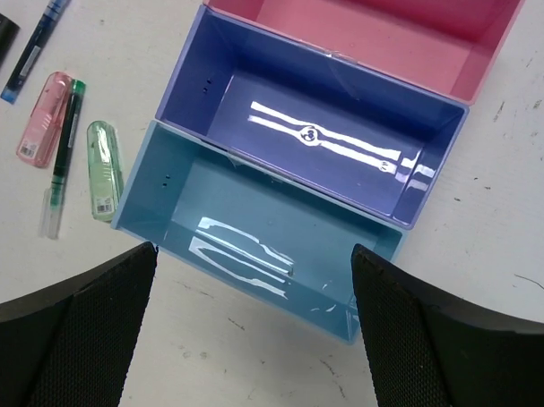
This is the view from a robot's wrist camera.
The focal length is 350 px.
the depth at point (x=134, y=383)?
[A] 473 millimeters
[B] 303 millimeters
[B]
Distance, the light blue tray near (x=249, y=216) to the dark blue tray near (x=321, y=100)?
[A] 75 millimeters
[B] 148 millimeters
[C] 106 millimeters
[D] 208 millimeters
[C]
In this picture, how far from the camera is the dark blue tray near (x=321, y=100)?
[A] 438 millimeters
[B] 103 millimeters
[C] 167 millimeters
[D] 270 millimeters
[D]
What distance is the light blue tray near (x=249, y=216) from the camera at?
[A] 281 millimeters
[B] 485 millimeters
[A]
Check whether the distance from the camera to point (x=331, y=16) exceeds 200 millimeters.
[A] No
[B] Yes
[B]
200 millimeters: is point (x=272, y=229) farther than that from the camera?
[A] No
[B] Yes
[B]
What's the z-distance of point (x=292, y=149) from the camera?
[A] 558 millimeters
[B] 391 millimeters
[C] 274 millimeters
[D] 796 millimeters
[C]
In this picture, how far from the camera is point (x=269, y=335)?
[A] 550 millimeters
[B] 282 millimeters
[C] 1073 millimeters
[B]
